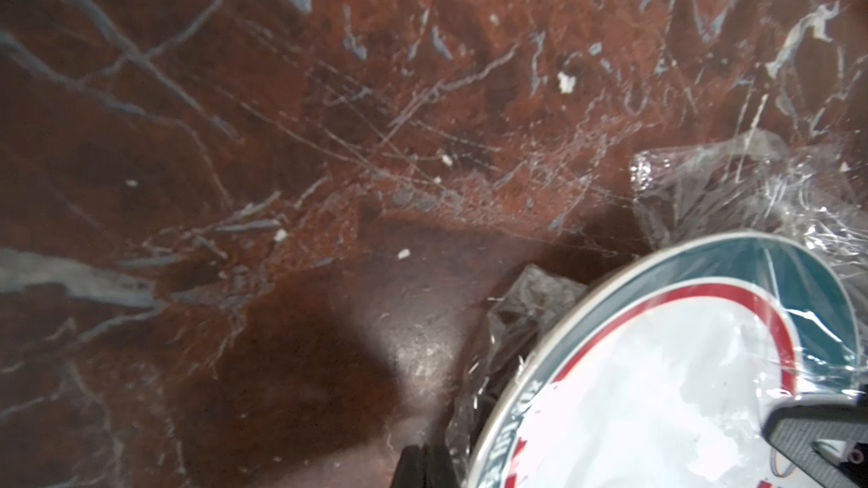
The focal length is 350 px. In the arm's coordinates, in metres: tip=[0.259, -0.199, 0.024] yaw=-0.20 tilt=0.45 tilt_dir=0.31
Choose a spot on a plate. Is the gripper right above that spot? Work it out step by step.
Plate: at (627, 477)
Where the gripper would land: (407, 428)
Offset right in the picture: about 0.085 m
Offset up in the picture: about -0.037 m
Picture right, in the arm's axes = (cos(yaw), sin(yaw)) = (cos(-0.20), sin(-0.20)) = (0.980, -0.199)
Picture up, in the arm's axes = (-sin(yaw), cos(yaw)) = (0.199, 0.980)
Move = offset right * picture right + offset up * picture up = 0.085 * (0.980, -0.199) + (-0.037) * (0.199, 0.980) = (0.076, -0.053) m
New position = tip + move = (0.259, -0.199) + (0.076, -0.053) = (0.335, -0.252) m
Distance to move = sqrt(0.076^2 + (-0.053)^2) = 0.093 m
Lined up (within 0.02 m)? 0.093 >= 0.02, so no
